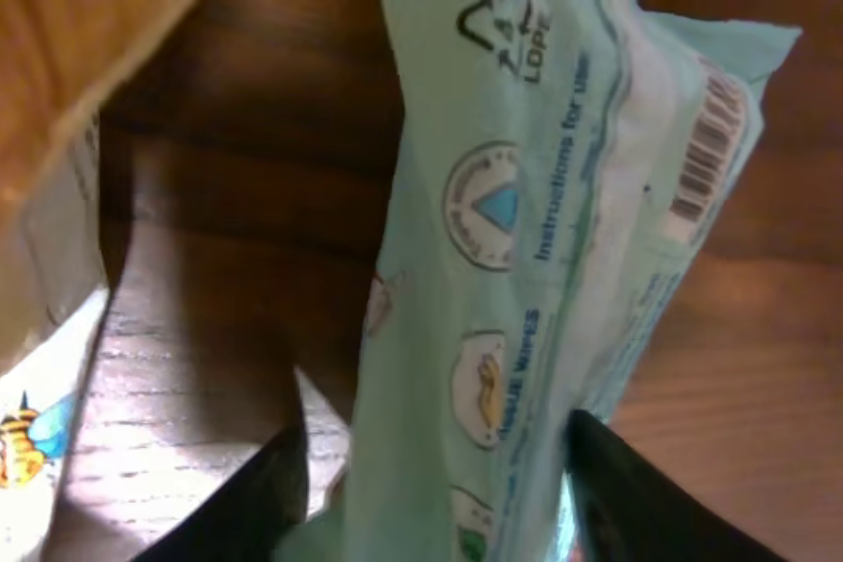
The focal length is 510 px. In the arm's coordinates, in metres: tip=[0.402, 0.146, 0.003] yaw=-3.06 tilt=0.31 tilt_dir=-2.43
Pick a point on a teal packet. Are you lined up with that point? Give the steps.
Teal packet: at (583, 125)
Spot straight below the gripper: (419, 464)
Gap right in the picture ≈ 0.024 m
Gap up in the picture ≈ 0.061 m
Picture right, in the arm's axes = (cos(yaw), sin(yaw)) = (cos(-3.06), sin(-3.06)) = (-0.997, -0.082)
Picture up, in the arm's axes = (-sin(yaw), cos(yaw)) = (0.082, -0.997)
Move = gap right × picture right + gap up × picture up = 0.024 × (-0.997, -0.082) + 0.061 × (0.082, -0.997) = (-0.019, -0.063) m
New position = tip + move = (0.402, 0.146) + (-0.019, -0.063) = (0.383, 0.083) m
Length of the move = √((-0.019)² + (-0.063)²) = 0.066 m
Lined up (within 0.02 m)? 0.066 ≥ 0.02, so no
